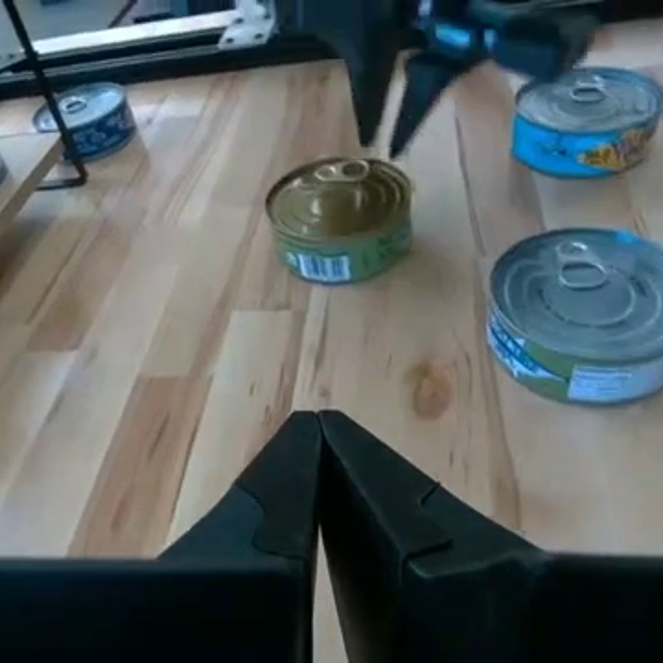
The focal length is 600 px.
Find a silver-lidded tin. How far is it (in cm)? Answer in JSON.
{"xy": [597, 312], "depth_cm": 25.4}
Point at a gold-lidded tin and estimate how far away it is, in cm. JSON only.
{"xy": [339, 201], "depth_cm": 32.3}
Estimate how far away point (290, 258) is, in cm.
35.0
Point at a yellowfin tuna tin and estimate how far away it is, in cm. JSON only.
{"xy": [588, 113], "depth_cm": 36.1}
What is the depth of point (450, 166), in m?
0.403
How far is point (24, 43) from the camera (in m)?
0.413
